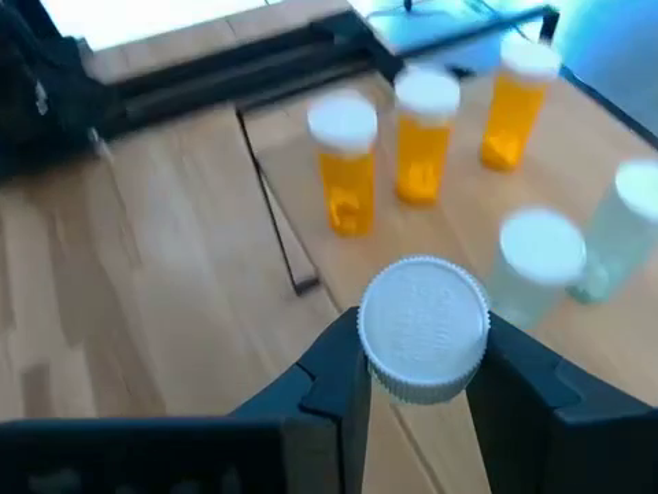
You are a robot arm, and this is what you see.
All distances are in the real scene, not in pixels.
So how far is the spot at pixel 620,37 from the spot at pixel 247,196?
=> 238.1 cm
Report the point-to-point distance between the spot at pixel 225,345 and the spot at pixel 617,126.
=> 30.3 cm
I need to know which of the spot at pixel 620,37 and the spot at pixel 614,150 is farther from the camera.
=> the spot at pixel 620,37
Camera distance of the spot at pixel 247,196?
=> 43.0 cm
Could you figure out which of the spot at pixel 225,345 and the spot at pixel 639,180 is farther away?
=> the spot at pixel 225,345
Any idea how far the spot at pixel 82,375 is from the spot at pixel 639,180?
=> 36.8 cm
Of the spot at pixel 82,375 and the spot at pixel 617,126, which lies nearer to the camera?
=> the spot at pixel 617,126
